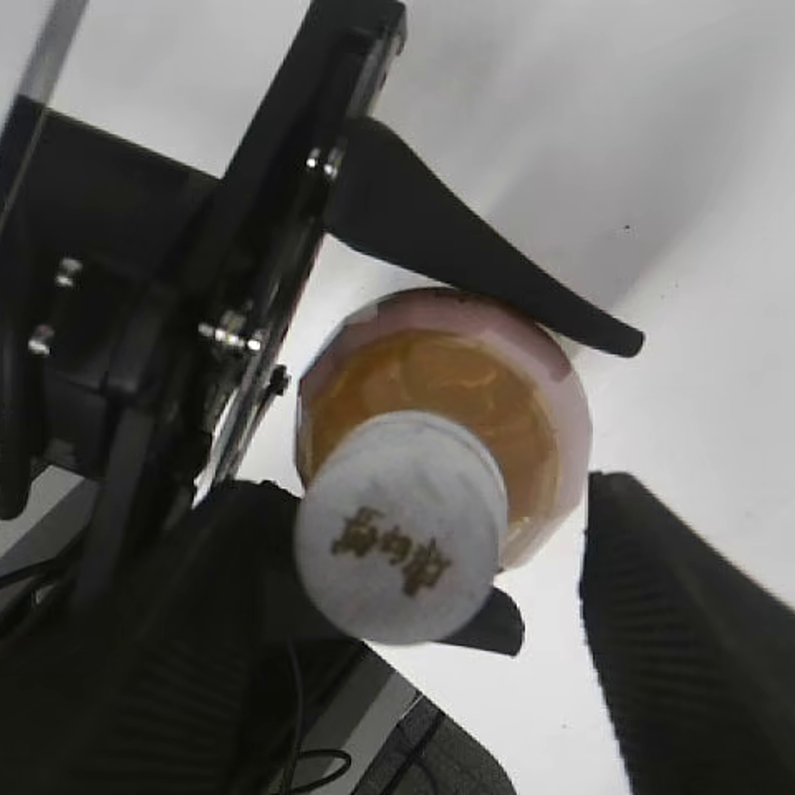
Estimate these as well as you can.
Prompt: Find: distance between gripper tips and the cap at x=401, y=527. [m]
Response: Approximately 0.019 m.

